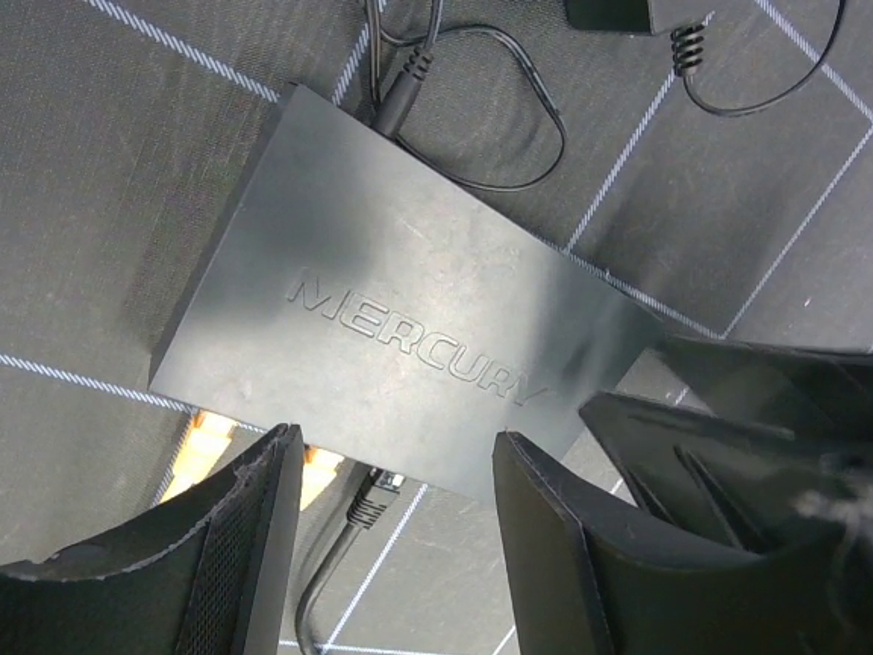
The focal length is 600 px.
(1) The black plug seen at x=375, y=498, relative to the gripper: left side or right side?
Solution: Left
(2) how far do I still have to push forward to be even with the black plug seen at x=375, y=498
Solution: Approximately 3.0 cm
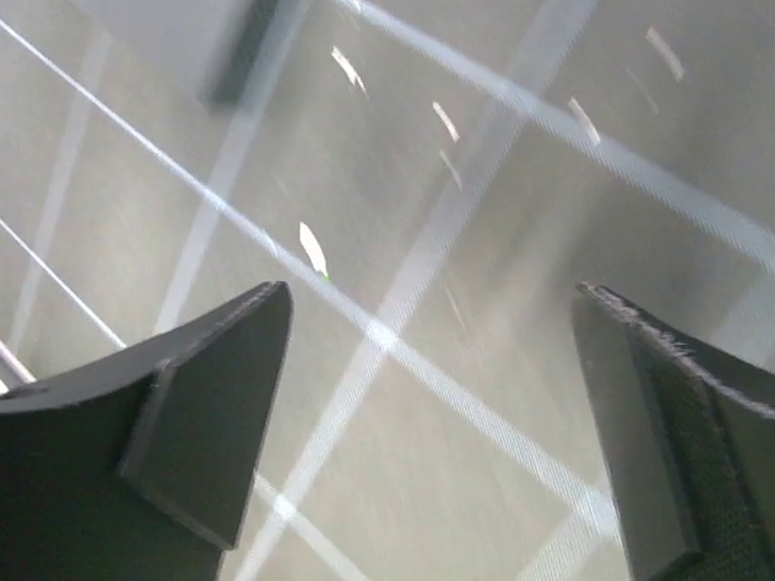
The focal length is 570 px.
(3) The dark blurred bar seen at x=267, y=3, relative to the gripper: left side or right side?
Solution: Left
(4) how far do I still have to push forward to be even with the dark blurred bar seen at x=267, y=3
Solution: Approximately 14.6 cm
